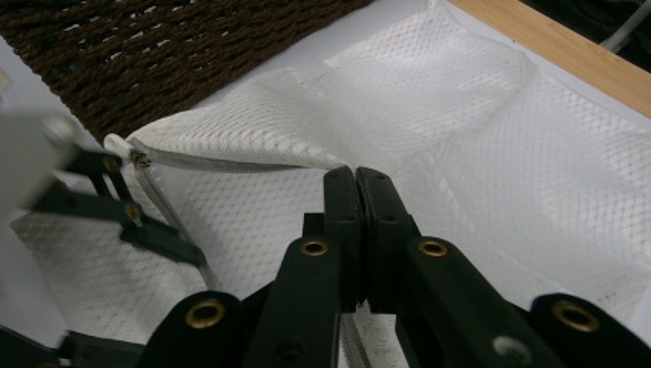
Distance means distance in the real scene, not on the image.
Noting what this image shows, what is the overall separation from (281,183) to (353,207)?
0.145m

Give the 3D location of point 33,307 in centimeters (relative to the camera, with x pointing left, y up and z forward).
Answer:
(16.6, -7.1, 18.9)

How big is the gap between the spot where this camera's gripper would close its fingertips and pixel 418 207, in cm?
13.0

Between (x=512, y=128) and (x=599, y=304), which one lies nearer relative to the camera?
(x=599, y=304)

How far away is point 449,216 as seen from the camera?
22.8 cm

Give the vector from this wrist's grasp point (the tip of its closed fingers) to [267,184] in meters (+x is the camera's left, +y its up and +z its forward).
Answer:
(0.047, 0.006, 0.115)

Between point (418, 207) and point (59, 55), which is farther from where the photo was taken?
point (418, 207)

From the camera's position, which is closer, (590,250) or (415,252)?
(415,252)

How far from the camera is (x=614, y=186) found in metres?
0.243

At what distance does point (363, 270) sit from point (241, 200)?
15.2 cm

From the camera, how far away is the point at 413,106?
26.9 centimetres

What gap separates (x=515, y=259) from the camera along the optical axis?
21.6 centimetres

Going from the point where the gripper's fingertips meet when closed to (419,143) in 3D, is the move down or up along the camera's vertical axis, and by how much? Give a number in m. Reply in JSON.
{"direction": "up", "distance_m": 0.037}

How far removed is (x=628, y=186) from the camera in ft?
0.796

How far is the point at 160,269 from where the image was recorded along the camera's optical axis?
20.0 cm

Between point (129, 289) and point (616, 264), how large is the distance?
30.6cm

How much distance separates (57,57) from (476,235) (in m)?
0.270

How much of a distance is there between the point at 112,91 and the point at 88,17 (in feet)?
0.146

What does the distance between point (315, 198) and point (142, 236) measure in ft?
0.344

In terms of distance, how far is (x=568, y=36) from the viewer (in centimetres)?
34.2

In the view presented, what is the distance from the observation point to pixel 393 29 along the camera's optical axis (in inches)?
11.96

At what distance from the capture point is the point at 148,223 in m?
0.184

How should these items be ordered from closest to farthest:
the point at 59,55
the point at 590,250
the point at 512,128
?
the point at 59,55 → the point at 590,250 → the point at 512,128

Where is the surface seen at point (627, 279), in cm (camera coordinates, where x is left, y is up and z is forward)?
(-19.4, -6.2, 21.3)

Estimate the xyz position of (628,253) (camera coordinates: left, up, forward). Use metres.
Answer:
(-0.202, -0.047, 0.221)

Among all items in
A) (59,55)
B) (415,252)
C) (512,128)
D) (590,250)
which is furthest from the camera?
(512,128)

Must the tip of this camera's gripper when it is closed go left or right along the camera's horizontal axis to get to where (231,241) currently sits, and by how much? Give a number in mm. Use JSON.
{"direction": "left", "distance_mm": 68}
